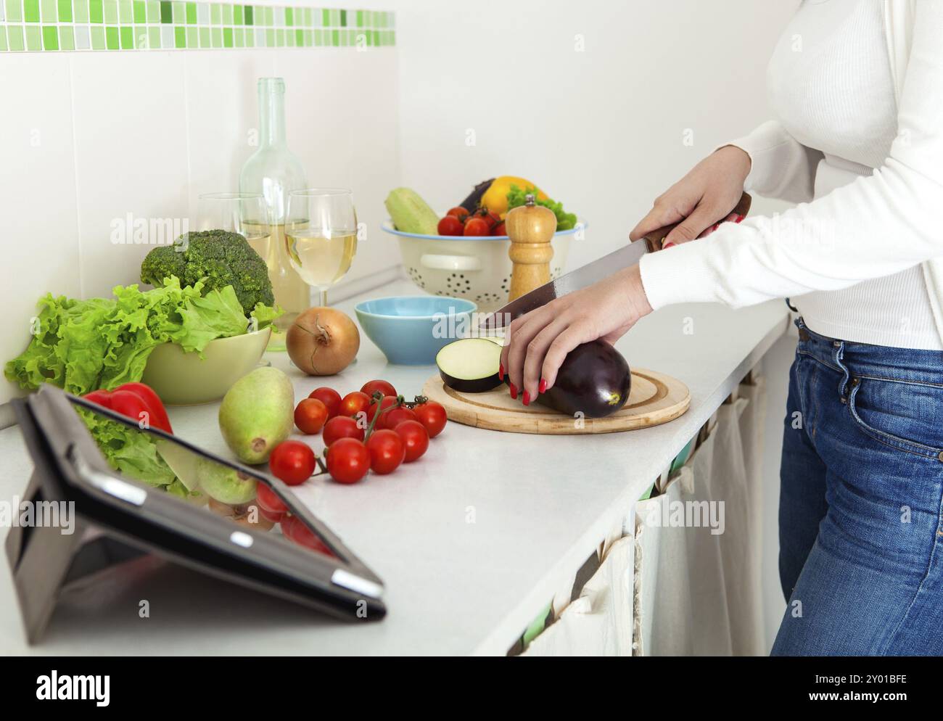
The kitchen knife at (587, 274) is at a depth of 1.53 metres.
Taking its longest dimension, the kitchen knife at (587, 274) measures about 0.30 metres.
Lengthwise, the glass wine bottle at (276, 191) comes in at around 0.29 metres.
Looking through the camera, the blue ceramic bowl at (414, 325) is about 1.64 metres away.
